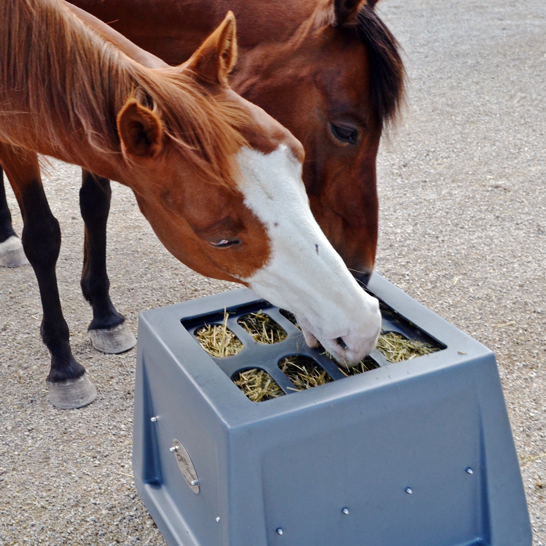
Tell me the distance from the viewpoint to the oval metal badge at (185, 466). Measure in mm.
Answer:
1628
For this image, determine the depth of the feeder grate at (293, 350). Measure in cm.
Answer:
166.5
